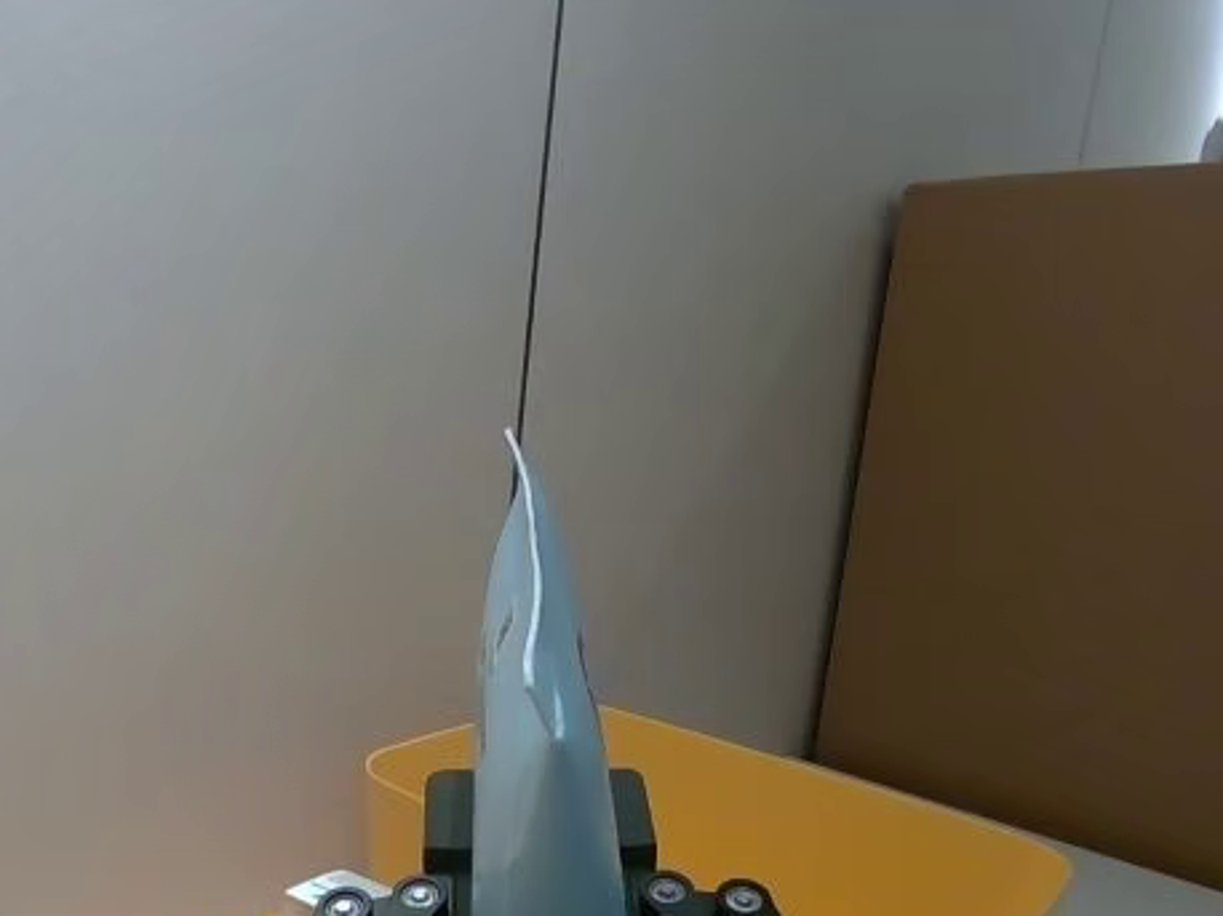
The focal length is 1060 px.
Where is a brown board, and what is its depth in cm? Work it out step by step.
Position in the image: (1098, 615)
Opposite edges: (1086, 174), (1086, 845)
Size in the image = 845 - 174 = 671 px
Real size ≈ 51.8 cm
Depth = focal length * real size / size in the image = 1060 * 51.8 / 671 = 81.8 cm
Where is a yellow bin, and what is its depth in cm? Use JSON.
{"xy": [914, 893], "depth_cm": 54.1}
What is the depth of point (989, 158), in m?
1.001
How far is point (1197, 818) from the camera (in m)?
0.783
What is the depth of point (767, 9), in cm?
69.0
